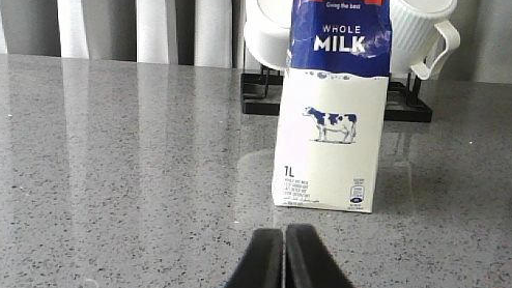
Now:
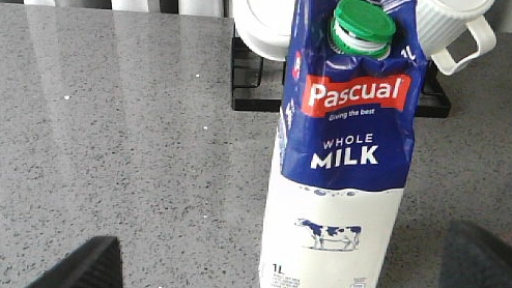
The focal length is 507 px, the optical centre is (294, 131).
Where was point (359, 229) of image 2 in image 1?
[354, 118]
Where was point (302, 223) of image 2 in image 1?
[308, 112]
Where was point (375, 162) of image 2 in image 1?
[363, 50]
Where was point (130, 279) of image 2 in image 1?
[160, 194]
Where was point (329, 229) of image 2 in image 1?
[330, 117]
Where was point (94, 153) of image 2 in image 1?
[126, 132]
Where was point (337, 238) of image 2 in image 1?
[337, 128]
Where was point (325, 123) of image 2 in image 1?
[324, 8]
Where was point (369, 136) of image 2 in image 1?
[357, 28]
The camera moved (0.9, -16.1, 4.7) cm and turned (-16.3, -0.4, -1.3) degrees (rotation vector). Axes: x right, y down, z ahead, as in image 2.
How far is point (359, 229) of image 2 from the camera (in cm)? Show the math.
In image 1: (354, 118)
Lens distortion: small
Corrected for the turn = (354, 118) rotated by (16.3, 0.4, 1.3) degrees = (363, -30)
Disparity in y = -30 - 229 = -259 px
Pixels from centre = -30 - 131 = -161 px
Depth = (focal length * move down - pixels from centre * move ahead) / disparity = (507 * (-16.1) - (-161) * 4.7) / (-259) = (-8162.7 - (-756.7)) / (-259) = -7406 / (-259) = 28.6 cm
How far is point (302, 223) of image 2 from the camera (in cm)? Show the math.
In image 1: (308, 112)
Lens distortion: small
Corrected for the turn = (308, 112) rotated by (16.3, 0.4, 1.3) degrees = (315, -38)
Disparity in y = -38 - 223 = -261 px
Pixels from centre = -38 - 131 = -169 px
Depth = (focal length * move down - pixels from centre * move ahead) / disparity = (507 * (-16.1) - (-169) * 4.7) / (-261) = (-8162.7 - (-794.3)) / (-261) = -7368.4 / (-261) = 28.2 cm
